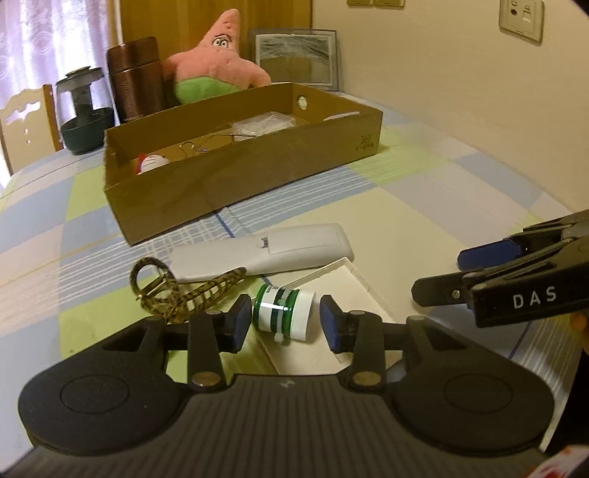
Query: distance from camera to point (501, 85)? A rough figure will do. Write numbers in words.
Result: Three hundred twelve millimetres
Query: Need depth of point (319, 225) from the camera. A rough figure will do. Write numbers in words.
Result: Two hundred twenty-three millimetres
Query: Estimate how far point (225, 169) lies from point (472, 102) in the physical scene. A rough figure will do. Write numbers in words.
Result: Four hundred fifty-eight millimetres
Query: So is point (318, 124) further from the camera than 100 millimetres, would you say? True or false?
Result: True
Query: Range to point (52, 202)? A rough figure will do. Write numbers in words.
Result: Two hundred eighty-nine millimetres
